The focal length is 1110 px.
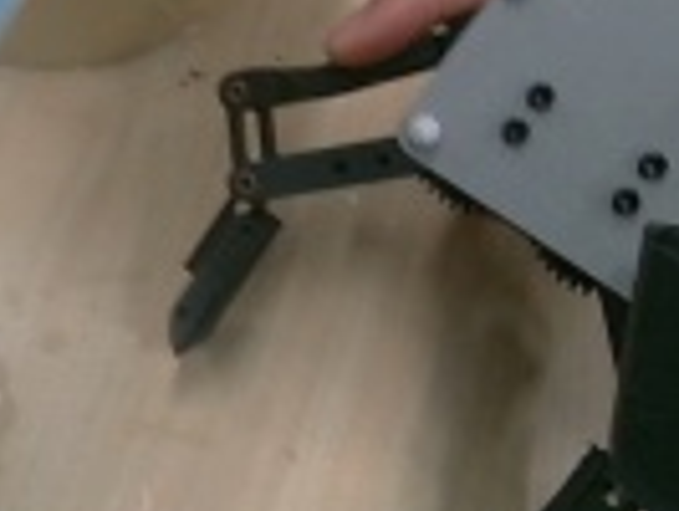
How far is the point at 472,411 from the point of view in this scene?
306 mm

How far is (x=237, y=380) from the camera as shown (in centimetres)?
29.2

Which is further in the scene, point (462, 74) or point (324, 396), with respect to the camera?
point (324, 396)

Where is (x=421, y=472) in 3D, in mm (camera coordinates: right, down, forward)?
(19, 55, 294)

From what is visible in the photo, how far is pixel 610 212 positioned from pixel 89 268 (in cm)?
14.3

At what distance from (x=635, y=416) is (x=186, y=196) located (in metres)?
0.225

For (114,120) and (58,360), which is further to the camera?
(114,120)

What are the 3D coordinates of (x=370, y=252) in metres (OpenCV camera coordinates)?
(0.007, -0.001, 0.321)

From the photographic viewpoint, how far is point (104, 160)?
313 mm

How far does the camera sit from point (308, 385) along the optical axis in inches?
11.69

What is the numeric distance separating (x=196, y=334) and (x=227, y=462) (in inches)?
1.29

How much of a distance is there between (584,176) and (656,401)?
0.365 feet

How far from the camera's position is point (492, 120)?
0.682ft

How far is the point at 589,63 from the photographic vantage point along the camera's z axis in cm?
20.3

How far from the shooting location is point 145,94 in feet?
1.076

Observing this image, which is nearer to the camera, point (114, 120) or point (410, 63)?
point (410, 63)

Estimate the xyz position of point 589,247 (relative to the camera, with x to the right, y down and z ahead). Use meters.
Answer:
(0.043, -0.002, 0.211)

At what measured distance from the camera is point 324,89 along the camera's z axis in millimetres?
263

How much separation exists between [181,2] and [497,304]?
126 mm

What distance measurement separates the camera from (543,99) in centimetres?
20.8

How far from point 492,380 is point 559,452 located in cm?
2.4

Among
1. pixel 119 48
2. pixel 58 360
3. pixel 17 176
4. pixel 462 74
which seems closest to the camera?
pixel 462 74

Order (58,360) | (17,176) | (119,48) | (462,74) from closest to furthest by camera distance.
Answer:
(462,74) → (58,360) → (17,176) → (119,48)
